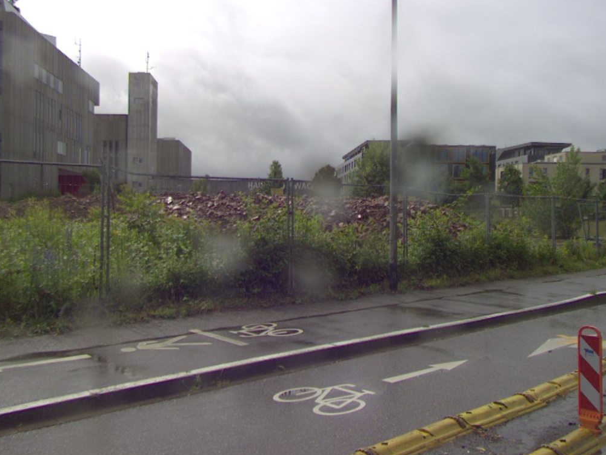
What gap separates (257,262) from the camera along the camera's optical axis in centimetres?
984

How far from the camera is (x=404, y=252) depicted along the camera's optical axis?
13.1 m

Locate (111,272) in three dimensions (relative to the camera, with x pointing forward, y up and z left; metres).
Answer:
(8.33, -0.62, 2.73)

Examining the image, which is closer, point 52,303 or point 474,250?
point 52,303

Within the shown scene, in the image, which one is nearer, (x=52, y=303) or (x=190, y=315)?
(x=52, y=303)

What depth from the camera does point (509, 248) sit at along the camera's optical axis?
15876 mm

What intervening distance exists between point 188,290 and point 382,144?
183 feet

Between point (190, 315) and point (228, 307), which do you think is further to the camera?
point (228, 307)

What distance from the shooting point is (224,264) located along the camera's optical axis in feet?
31.3

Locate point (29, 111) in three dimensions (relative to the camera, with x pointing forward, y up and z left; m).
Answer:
(72.56, 13.99, 34.46)

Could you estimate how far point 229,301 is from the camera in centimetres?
918

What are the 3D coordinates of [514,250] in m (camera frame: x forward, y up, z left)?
(16.00, -0.55, -5.33)

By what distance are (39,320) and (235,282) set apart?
3.26 m

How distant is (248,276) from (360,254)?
9.66 feet

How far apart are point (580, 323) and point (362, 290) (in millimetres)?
3460

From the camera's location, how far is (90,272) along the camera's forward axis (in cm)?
799

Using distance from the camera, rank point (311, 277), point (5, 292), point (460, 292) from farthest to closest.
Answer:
1. point (460, 292)
2. point (311, 277)
3. point (5, 292)

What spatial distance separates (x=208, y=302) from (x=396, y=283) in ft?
14.2

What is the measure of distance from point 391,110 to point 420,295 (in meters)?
3.42

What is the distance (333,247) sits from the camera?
11243 mm

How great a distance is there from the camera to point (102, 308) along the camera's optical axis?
7628 mm

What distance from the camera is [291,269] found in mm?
10333

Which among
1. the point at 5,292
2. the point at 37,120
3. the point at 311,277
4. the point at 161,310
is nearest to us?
the point at 5,292
